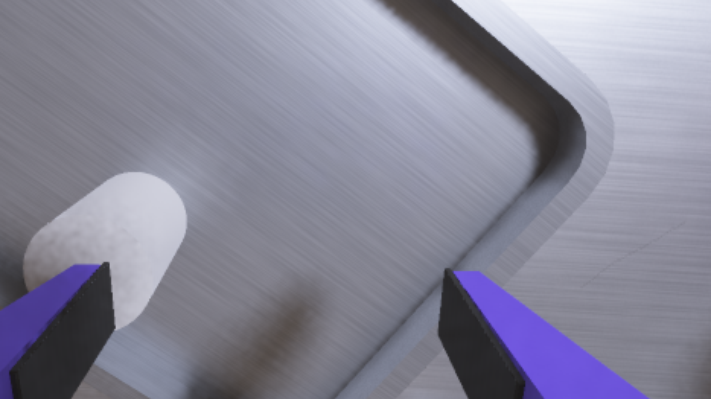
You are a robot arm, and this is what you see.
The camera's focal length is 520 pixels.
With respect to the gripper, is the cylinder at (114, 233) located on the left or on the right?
Left.
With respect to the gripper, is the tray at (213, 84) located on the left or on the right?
Left.
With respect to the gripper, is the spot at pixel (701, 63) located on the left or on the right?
Right.
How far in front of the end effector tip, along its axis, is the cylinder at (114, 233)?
1.3 cm.
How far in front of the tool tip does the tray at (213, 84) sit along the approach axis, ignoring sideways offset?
5.7 cm.
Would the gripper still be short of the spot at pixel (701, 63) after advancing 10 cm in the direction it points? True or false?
False.
